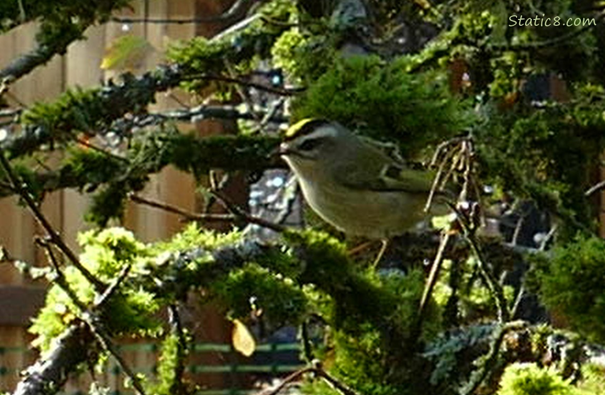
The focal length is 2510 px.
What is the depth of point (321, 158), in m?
1.147
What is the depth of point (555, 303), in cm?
99.1
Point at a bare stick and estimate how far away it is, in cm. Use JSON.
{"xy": [180, 210], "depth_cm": 111.8}
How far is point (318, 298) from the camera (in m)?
1.024
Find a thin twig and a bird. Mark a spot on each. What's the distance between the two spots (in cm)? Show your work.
Thin twig: pixel (245, 84), depth ≈ 124.0 cm
Bird: pixel (354, 180), depth ≈ 115.1 cm
Gap across the image ≈ 7.1 cm
Depth gap = 124.0 − 115.1 = 8.9 cm
Distance = √(gap across the image² + depth gap²) = √(7.1² + 8.9²) = 11.4 cm
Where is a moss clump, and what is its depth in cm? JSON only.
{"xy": [384, 102], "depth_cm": 103.6}
